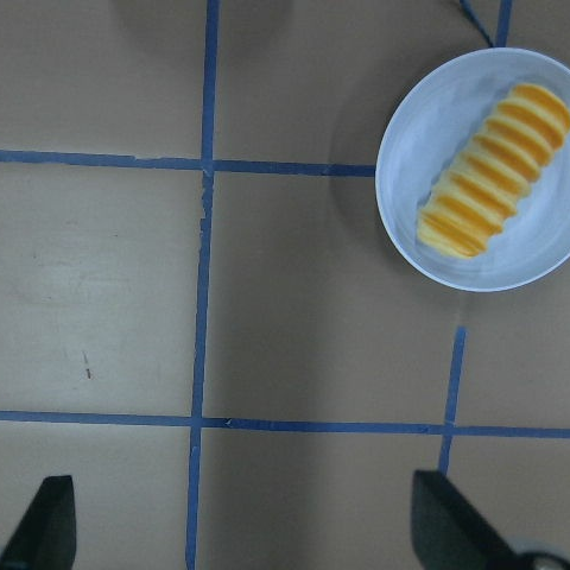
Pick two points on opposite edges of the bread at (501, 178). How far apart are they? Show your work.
Physical size ≈ 6.5 cm
Edges: (463, 148), (525, 197)
Size in the image = √((525 − 463)² + (197 − 148)²) = 79 px
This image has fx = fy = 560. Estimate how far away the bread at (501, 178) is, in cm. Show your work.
Depth = focal length × physical size ÷ size in the image = 560 × 6.5 ÷ 79 = 46.1 cm
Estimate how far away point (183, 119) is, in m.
0.47
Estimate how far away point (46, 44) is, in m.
0.46
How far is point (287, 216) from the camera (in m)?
0.49
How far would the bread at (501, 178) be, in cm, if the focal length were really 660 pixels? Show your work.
Depth = focal length × physical size ÷ size in the image = 660 × 6.5 ÷ 79 = 54.3 cm
